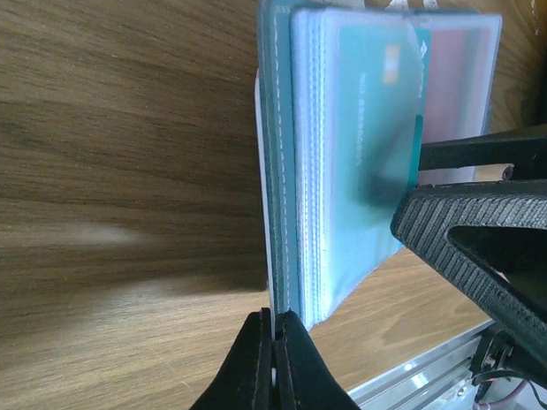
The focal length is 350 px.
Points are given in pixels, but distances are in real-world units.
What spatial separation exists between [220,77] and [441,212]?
74 millimetres

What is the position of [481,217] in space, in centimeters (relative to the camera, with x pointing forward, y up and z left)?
(9.5, -0.4, -5.7)

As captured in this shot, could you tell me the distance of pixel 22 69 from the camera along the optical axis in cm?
7.2

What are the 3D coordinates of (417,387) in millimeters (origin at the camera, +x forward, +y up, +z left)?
(293, -156, -123)

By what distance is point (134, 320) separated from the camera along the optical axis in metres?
0.11

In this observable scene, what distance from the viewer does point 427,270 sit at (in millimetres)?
231

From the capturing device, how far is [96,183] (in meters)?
0.09

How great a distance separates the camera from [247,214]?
0.12m

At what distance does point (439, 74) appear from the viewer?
0.15m

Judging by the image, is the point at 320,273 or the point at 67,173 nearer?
the point at 67,173

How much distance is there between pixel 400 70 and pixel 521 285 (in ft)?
0.27

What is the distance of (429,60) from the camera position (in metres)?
0.14

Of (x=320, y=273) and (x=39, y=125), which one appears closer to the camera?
(x=39, y=125)

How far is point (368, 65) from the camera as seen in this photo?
0.10 m

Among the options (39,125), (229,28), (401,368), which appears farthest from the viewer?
(401,368)

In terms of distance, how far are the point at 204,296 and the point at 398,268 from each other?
13.0 centimetres

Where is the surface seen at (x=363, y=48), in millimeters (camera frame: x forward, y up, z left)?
(98, 44, -25)

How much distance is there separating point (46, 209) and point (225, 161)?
0.05 m

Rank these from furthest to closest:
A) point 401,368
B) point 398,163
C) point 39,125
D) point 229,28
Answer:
point 401,368 → point 398,163 → point 229,28 → point 39,125

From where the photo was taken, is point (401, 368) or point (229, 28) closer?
point (229, 28)

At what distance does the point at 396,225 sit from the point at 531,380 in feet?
1.46

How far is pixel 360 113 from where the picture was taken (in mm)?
104

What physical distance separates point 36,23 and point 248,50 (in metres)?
0.05
